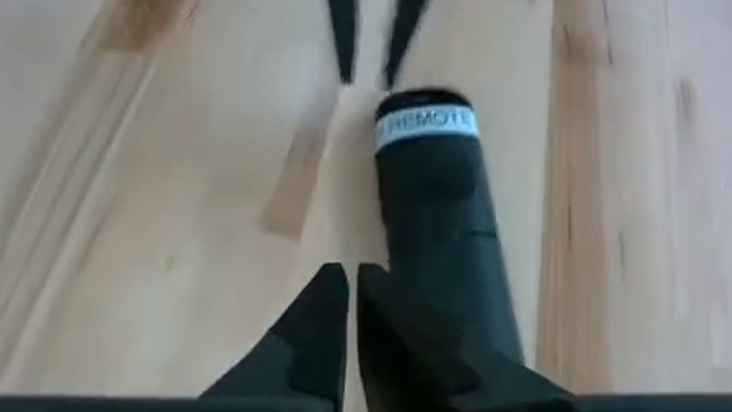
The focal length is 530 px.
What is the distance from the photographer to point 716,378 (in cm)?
20.0

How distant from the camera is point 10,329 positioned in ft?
0.650

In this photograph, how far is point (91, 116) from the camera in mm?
243

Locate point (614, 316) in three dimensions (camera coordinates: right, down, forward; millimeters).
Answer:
(92, 41, 208)

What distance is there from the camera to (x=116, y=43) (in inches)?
10.36

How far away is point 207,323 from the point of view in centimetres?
20.2

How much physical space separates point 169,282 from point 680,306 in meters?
0.197

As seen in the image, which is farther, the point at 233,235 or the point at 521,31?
the point at 521,31

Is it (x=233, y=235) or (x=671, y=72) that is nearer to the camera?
(x=233, y=235)

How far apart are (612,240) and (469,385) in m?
0.181

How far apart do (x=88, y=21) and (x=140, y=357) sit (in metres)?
0.185

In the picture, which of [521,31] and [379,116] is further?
[521,31]

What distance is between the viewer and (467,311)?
0.186 metres

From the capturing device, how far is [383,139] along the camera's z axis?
22.2 cm

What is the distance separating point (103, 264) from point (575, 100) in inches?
8.68

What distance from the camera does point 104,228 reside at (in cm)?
21.8

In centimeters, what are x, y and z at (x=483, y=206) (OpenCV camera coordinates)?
(4.4, 0.0, 20.8)
